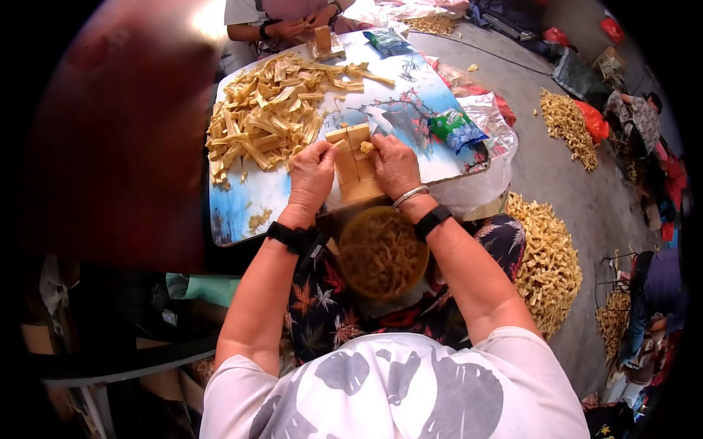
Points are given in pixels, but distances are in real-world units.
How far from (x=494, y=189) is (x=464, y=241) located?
0.291 m

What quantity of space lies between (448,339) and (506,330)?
0.700 ft

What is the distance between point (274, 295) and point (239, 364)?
0.103 meters

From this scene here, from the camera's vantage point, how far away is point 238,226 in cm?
40.4

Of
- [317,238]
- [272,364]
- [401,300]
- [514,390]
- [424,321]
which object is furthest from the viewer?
[401,300]

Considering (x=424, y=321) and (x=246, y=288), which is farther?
(x=424, y=321)

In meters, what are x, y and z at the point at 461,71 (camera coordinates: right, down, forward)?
(0.513, -0.774, 0.734)

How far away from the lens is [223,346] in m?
0.234

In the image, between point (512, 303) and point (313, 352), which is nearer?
point (512, 303)

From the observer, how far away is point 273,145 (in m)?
0.407

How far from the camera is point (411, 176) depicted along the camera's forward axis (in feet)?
1.078

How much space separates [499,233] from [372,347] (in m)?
0.326

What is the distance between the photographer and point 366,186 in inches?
14.83

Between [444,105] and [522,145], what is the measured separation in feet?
2.616

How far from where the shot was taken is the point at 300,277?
43.7 cm

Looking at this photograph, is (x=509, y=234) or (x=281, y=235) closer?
(x=281, y=235)

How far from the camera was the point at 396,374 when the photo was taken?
9.86 inches

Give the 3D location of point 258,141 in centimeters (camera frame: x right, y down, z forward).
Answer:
(-18.8, -19.8, 39.9)

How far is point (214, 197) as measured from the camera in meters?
0.423

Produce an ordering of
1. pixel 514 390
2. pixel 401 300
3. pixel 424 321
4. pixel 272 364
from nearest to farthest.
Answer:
pixel 514 390
pixel 272 364
pixel 424 321
pixel 401 300

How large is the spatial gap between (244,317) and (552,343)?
3.982 ft

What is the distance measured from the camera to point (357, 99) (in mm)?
426

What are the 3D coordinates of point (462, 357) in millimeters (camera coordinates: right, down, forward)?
(140, 149, 230)
